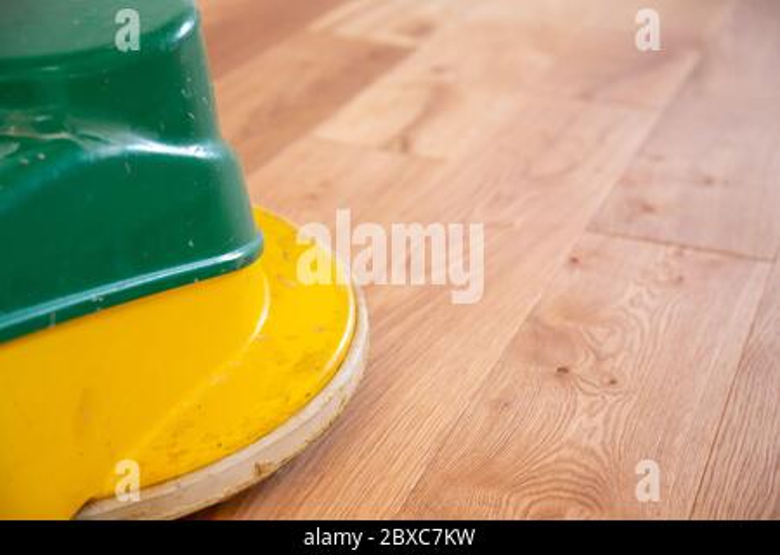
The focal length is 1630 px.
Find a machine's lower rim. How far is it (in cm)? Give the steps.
Pixel: (250, 457)
Edges: (80, 519), (364, 363)
Span in pixels = sqrt((364 - 80)^2 + (519 - 363)^2) = 324 px
True span ≈ 25.0 cm
Distance from the camera = focal length * true span / span in pixels = 1630 * 25.0 / 324 = 125.8 cm
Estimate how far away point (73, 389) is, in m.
1.198
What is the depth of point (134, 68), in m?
1.196
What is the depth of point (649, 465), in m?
1.332
